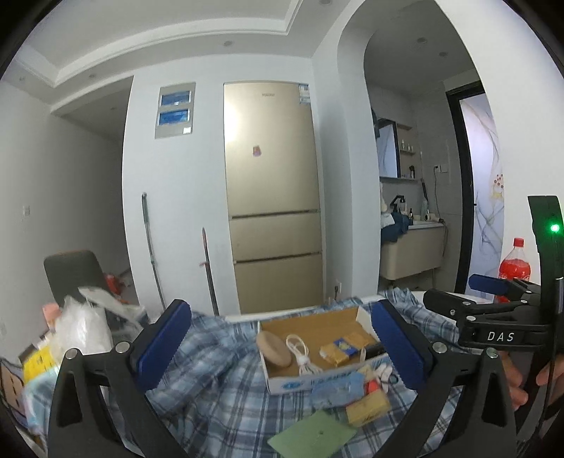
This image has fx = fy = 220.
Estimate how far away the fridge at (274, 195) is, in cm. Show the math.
True span ≈ 51.2 cm
Edges: (227, 199), (318, 193)
Apparent span = sqrt((318 - 227)^2 + (199 - 193)^2) = 91 px
Distance from the camera = focal length * true span / apparent span = 220 * 51.2 / 91 = 123.8 cm
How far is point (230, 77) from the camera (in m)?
1.450
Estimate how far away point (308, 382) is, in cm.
27.6
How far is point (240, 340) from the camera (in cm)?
42.7
